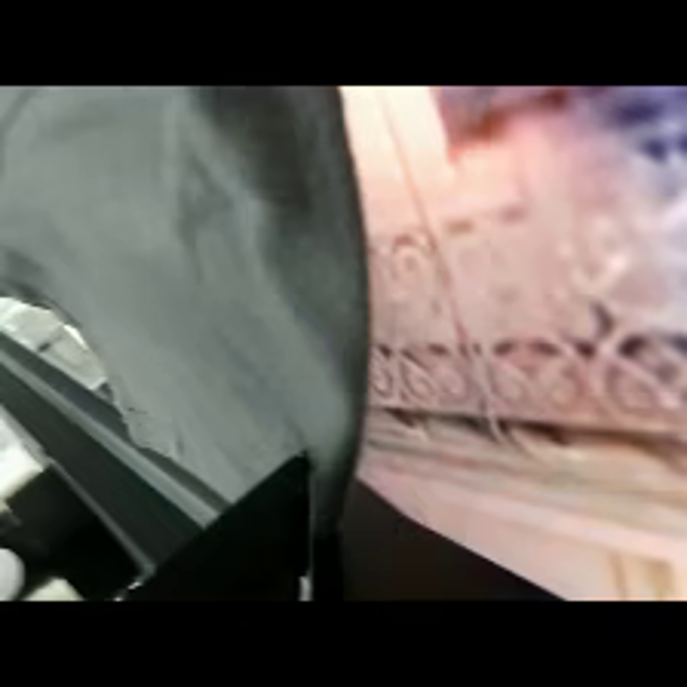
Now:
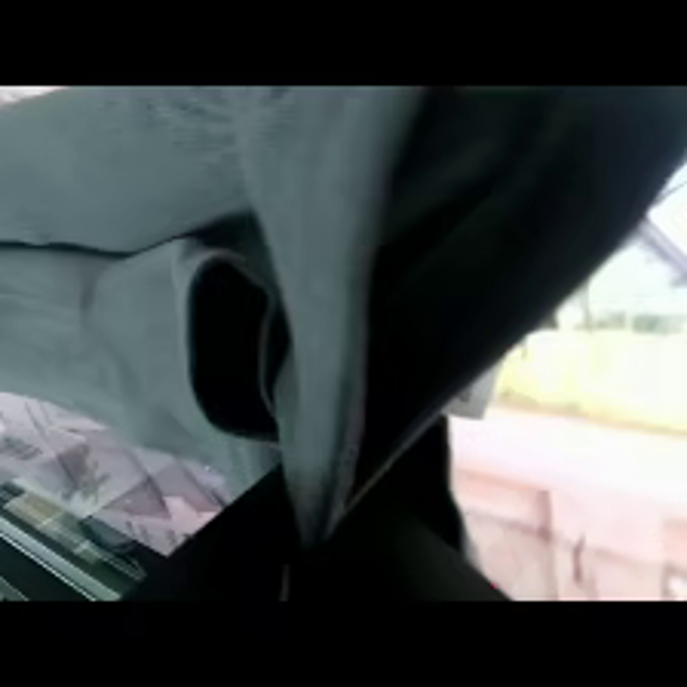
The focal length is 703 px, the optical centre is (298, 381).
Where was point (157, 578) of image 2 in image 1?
on the gripper
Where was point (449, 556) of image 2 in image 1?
on the gripper
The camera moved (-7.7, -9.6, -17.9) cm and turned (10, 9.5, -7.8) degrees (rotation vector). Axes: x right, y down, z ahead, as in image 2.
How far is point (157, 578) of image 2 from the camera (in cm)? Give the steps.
Match in image 1: it moves with the camera, so can't triangulate
Depth ~ 10.6 cm
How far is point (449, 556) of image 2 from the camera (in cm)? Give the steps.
Match in image 1: it moves with the camera, so can't triangulate
Depth ~ 11.3 cm
